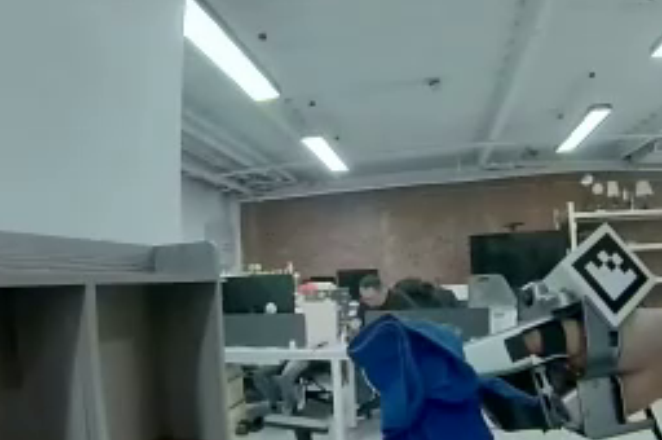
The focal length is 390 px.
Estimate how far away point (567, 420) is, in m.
0.267
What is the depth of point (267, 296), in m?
2.865
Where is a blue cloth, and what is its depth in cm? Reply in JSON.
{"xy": [435, 428], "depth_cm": 26.6}
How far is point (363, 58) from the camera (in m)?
2.767
